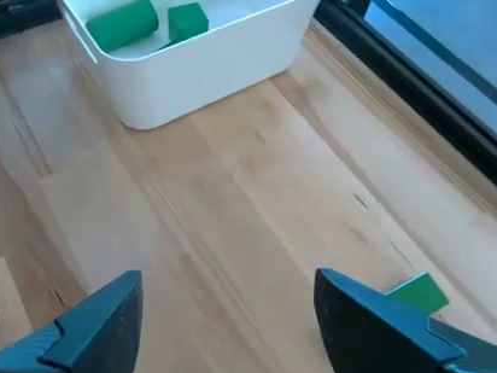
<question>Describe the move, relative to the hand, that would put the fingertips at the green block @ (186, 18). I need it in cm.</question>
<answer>2.0 to the left, 10.0 up, 29.4 forward</answer>
